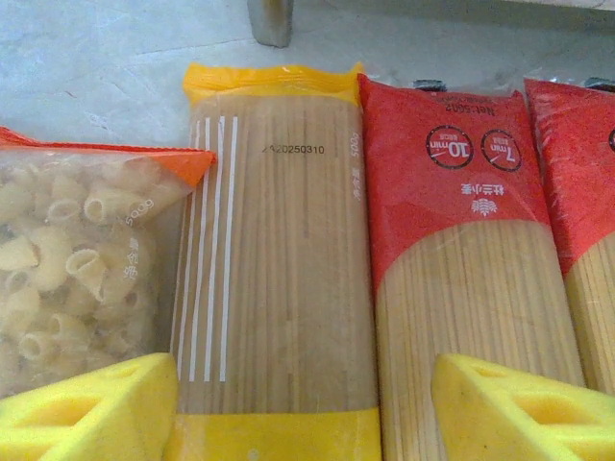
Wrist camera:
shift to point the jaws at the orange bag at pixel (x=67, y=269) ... Left by 7.7 cm and up by 0.8 cm.
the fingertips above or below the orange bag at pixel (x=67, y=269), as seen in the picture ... Below.
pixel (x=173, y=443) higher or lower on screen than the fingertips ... Lower.
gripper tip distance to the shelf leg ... 17.4 cm.
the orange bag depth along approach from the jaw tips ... 3.6 cm.
